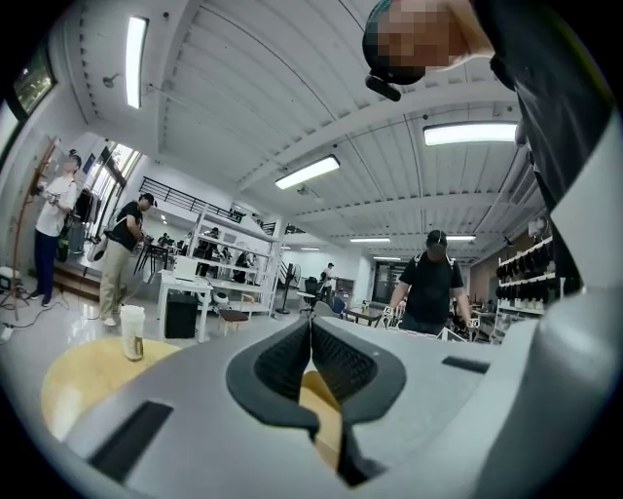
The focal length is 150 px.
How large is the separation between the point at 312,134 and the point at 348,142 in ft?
1.564

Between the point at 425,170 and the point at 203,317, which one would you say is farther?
the point at 425,170

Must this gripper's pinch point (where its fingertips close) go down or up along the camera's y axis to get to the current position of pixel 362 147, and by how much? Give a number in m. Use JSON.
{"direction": "up", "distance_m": 1.399}

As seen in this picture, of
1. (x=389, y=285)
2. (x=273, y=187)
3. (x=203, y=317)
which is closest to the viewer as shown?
(x=203, y=317)

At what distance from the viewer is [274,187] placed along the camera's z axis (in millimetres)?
3130

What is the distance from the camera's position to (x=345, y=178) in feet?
8.013

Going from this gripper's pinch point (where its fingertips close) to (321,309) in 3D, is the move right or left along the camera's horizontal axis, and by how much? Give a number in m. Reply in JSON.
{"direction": "right", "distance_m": 0.203}

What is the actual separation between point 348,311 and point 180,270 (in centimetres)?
267.5

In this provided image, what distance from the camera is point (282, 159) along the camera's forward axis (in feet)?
6.582

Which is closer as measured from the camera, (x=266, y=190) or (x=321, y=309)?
(x=321, y=309)

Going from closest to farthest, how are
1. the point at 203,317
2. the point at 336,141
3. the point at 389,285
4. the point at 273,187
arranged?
the point at 203,317 → the point at 336,141 → the point at 273,187 → the point at 389,285

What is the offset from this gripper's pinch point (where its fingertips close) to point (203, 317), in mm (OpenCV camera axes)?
(-1315, 828, 1388)

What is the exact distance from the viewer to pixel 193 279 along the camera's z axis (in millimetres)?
1556

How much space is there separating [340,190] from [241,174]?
2086mm

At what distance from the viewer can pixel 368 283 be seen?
5.054 metres

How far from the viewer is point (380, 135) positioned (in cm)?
145.4

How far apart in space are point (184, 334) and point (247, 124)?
113.55 inches

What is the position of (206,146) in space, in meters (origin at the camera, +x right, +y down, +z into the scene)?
(-1.776, -1.744, 1.957)

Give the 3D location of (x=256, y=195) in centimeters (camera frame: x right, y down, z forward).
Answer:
(-133.8, -131.2, 352.7)

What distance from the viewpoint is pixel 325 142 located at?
1539 mm

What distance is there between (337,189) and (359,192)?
1.490 feet

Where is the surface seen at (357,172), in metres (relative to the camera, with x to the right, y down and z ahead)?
(0.805, -1.231, 2.202)

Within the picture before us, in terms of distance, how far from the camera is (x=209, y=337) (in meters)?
1.616

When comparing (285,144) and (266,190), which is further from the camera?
(266,190)

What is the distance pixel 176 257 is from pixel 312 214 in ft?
10.980

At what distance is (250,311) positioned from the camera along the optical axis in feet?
6.143

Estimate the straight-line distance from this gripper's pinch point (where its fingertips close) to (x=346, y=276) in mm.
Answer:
5022
